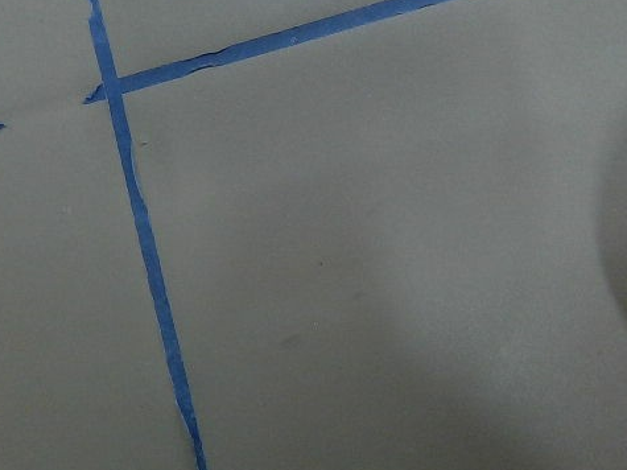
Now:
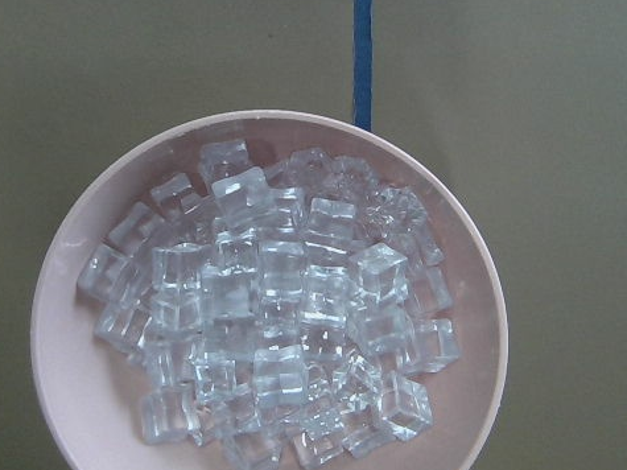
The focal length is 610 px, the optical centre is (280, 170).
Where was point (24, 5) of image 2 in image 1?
[490, 72]
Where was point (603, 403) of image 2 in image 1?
out of view
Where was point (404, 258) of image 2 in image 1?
out of view
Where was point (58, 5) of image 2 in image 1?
[526, 63]
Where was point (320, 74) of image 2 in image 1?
out of view
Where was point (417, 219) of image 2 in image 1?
out of view
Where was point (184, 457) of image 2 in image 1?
out of view
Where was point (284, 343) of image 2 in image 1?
out of view
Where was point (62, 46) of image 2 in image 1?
[538, 102]
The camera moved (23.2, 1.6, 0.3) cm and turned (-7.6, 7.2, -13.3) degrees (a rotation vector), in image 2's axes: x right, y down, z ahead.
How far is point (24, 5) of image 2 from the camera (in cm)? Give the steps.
Same point in image 1: (490, 72)
Lens distortion: small
Corrected for the turn = (490, 72) rotated by (7.6, -7.2, 13.3) degrees = (438, 35)
Parallax in x = 438 - 24 = 414 px
Pixels from centre = 438 - 280 = 158 px
Depth = (focal length * move right - pixels from centre * move ahead) / parallax = (610 * 23.2 - 158 * 0.3) / 414 = (14152 - 47.4) / 414 = 14104.6 / 414 = 34.1 cm
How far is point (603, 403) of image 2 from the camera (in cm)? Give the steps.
Same point in image 1: out of view, so can't triangulate
Depth by eye: about 35.8 cm
